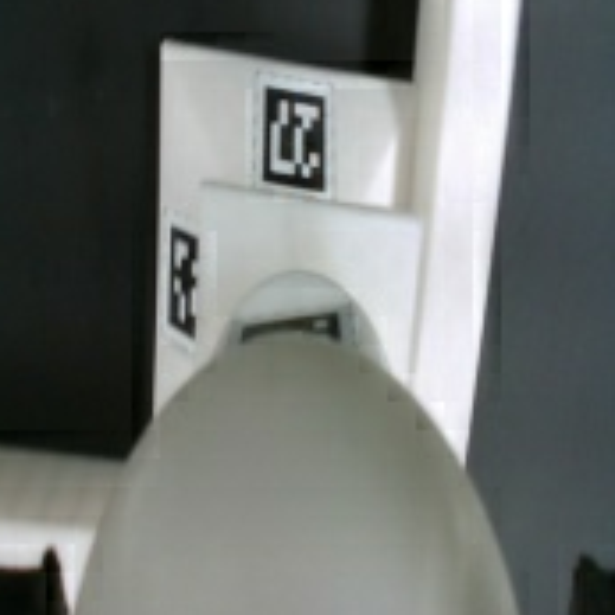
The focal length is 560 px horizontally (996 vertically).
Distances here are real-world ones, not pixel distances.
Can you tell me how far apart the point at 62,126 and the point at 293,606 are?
14.9cm

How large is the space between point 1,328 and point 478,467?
0.180m

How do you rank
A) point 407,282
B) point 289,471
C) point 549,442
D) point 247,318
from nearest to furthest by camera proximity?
point 289,471 < point 247,318 < point 407,282 < point 549,442

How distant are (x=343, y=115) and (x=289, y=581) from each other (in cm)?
12.5

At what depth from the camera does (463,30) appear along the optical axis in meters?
0.167

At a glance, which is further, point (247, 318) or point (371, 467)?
point (247, 318)

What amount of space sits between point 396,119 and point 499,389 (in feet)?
0.259

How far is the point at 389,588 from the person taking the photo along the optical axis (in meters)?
0.072

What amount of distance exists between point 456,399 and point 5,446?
158 mm

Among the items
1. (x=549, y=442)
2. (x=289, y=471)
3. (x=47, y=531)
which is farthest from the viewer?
(x=549, y=442)

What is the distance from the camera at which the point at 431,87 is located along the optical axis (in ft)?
0.586

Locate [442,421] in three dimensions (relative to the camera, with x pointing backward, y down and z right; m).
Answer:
(-0.187, 0.021, 0.044)

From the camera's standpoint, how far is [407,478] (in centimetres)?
7.6

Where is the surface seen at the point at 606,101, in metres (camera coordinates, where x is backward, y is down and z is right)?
(-0.210, -0.042, 0.108)

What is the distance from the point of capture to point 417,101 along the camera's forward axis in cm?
19.0

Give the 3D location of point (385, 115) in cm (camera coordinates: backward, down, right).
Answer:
(-18.5, -3.5, 2.5)

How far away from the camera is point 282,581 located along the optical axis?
7.1 centimetres

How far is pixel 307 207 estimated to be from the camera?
5.35 inches

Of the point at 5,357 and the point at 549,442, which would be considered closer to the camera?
the point at 5,357

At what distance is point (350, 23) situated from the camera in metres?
0.192

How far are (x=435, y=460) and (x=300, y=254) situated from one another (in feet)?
0.212

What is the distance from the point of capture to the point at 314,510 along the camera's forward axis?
7.3cm
